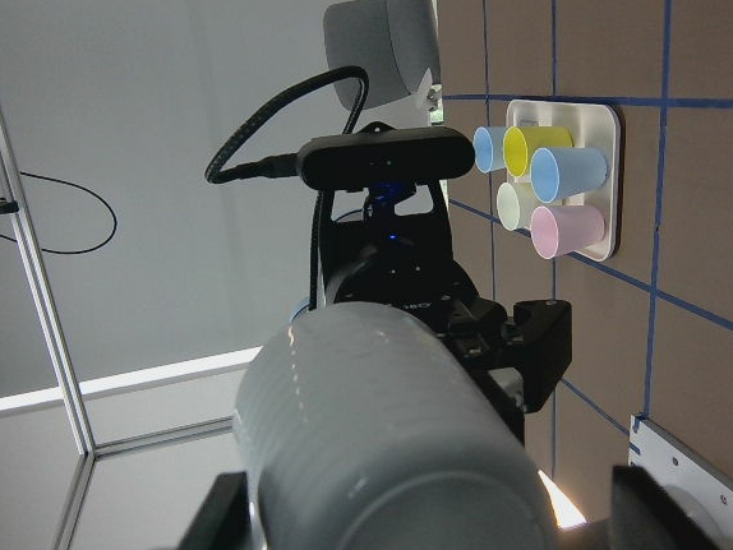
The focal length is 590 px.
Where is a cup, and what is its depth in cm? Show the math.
Pixel: (563, 230)
Edge pixels: (531, 232), (604, 232)
Apparent size = 604 − 531 = 73 px
Physical size ≈ 10.1 cm
Distance from the camera = focal length × physical size / apparent size = 590 × 10.1 / 73 = 81.6 cm
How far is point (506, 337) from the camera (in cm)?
23.0
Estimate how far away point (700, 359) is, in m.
0.713
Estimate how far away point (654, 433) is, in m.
0.806
